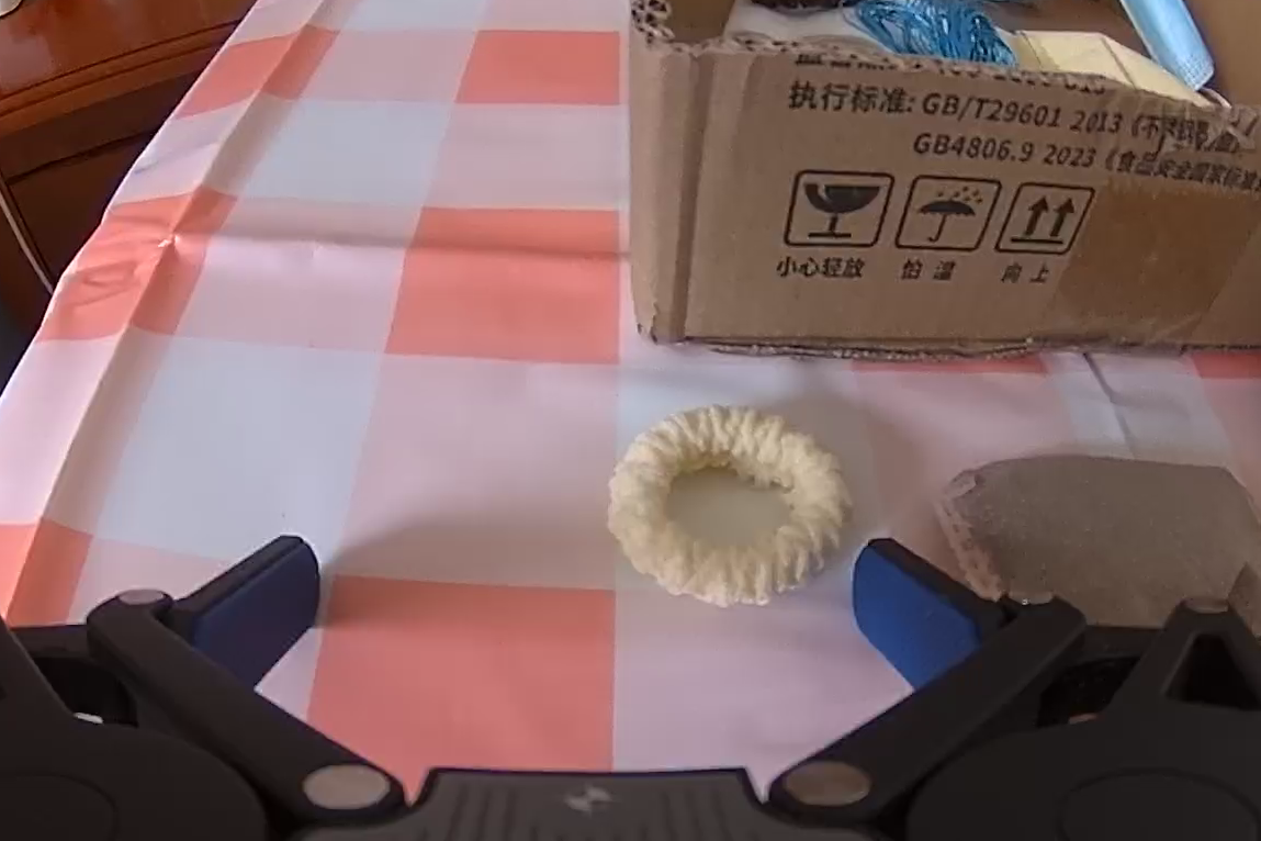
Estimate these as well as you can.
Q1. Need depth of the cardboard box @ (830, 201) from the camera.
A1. Looks like 15.5 cm.

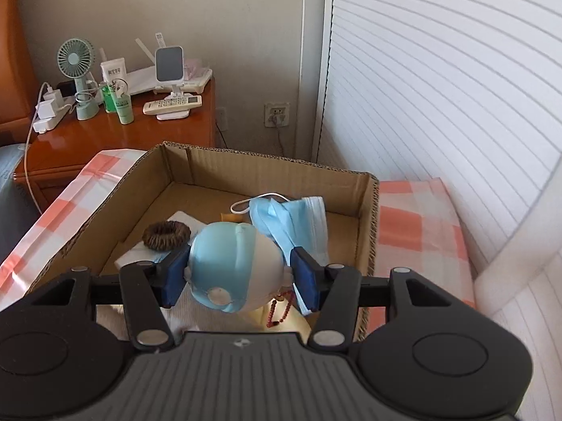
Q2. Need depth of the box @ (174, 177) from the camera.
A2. Looks like 38.2 cm.

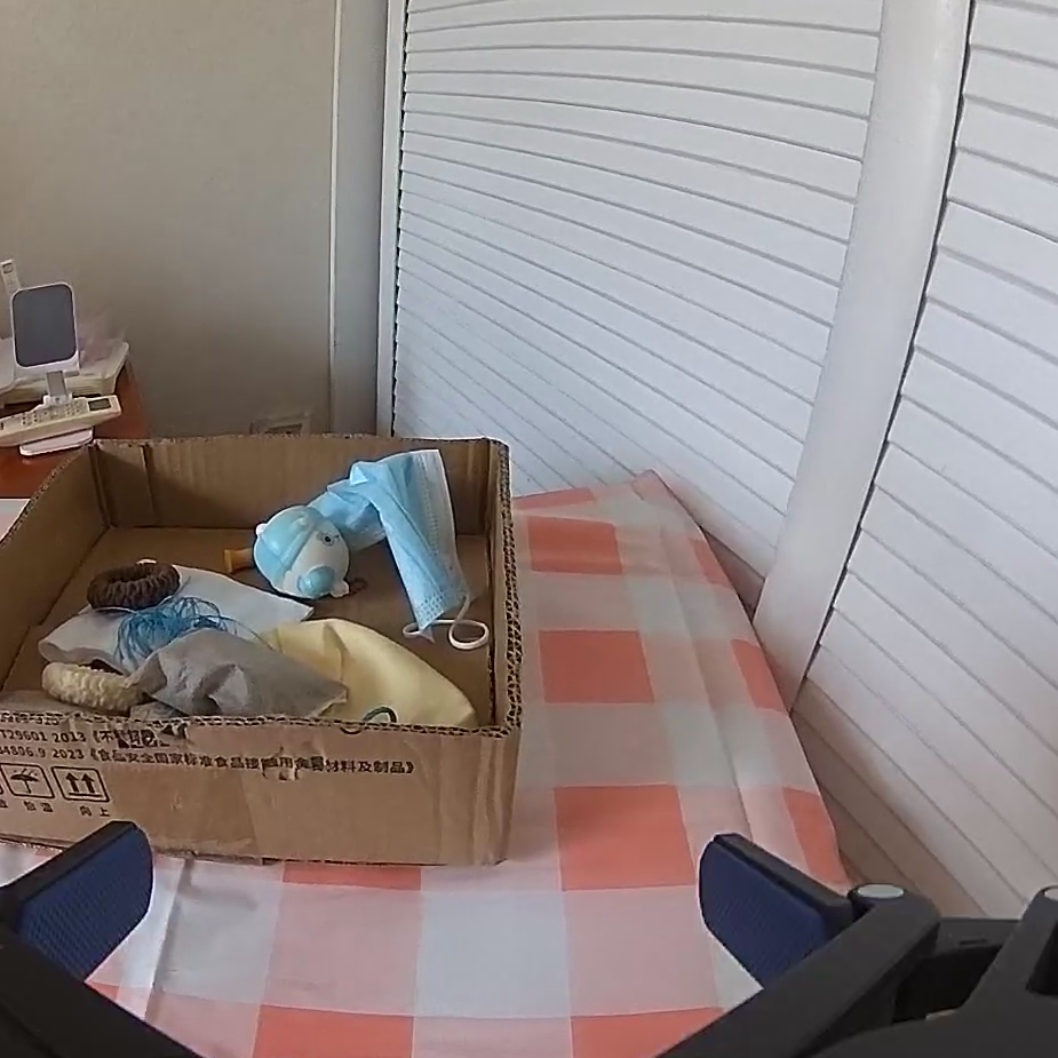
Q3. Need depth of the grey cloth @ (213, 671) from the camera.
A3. Looks like 34.9 cm.

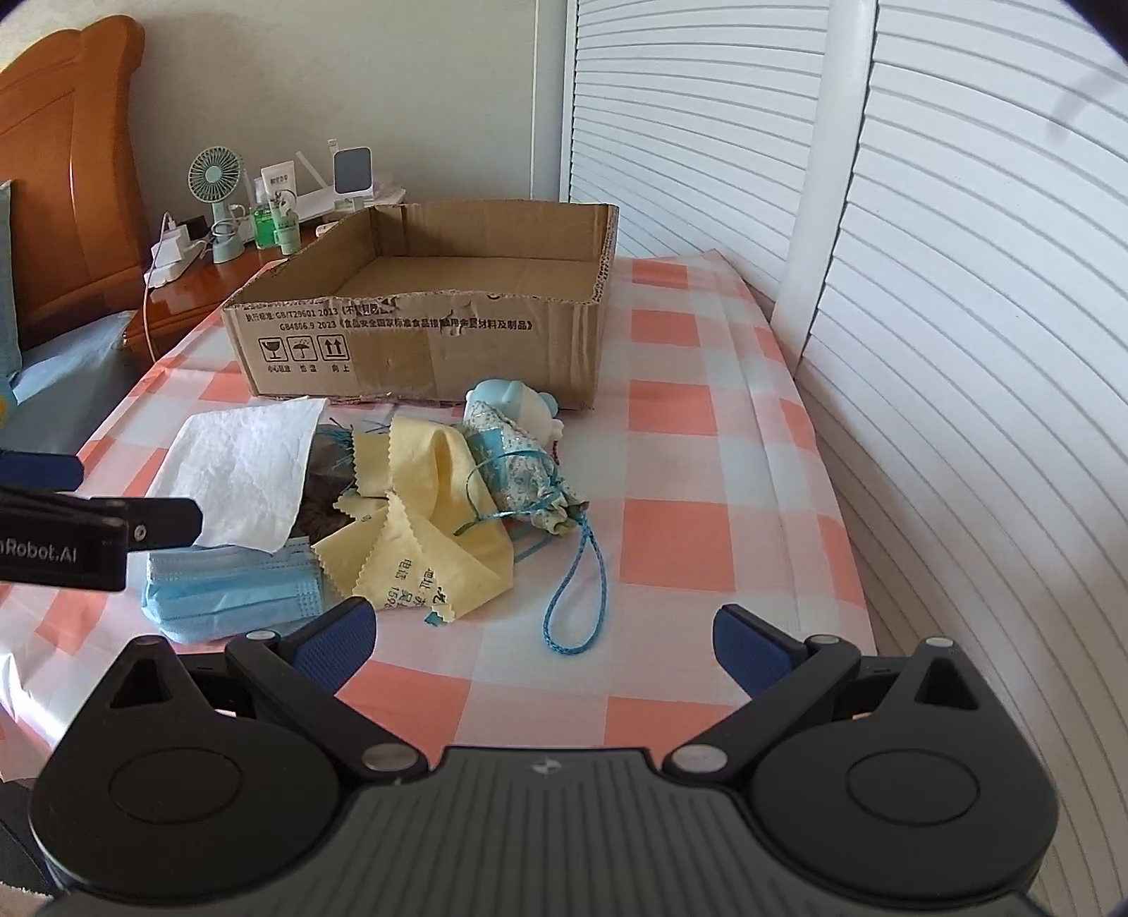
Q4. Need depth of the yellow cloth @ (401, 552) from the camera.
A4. Looks like 23.4 cm.

